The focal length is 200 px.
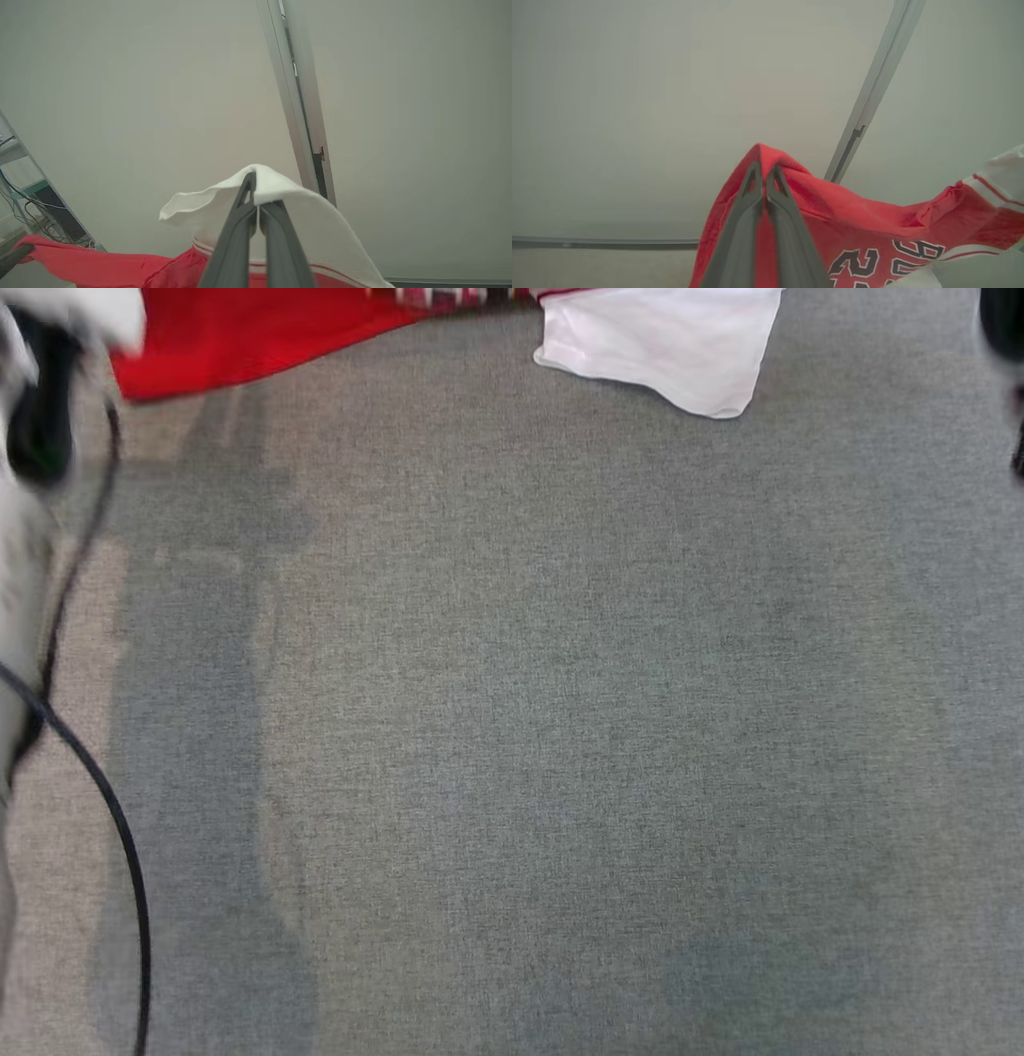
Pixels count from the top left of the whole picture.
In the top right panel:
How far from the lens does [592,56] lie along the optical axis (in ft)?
1.033

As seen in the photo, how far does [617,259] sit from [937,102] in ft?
2.432

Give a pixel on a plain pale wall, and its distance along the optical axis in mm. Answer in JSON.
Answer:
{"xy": [631, 99], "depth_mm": 360}

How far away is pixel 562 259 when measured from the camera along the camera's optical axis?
0.268m

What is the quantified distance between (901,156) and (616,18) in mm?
747

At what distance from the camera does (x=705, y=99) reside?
38.9cm

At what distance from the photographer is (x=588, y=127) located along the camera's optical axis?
36.5cm

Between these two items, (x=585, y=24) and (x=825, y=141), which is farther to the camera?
(x=825, y=141)

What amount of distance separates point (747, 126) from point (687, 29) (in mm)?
209

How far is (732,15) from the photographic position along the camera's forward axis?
333 millimetres

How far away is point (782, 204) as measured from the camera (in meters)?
0.078

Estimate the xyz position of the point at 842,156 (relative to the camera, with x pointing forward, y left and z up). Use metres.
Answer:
(0.546, -0.208, -0.013)

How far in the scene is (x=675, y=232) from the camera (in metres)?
0.535

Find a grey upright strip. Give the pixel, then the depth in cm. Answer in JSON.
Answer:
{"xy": [872, 92], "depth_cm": 45.4}

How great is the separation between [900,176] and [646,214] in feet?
2.487

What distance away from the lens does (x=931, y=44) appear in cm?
40.2

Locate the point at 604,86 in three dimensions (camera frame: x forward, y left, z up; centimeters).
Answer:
(33.9, 29.5, 12.1)

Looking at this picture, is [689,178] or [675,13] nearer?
[675,13]

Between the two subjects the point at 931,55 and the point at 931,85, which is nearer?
the point at 931,55
